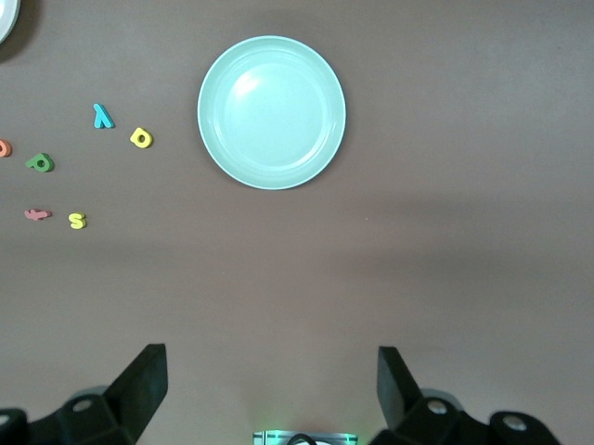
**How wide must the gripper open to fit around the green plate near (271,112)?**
approx. 20.1 centimetres

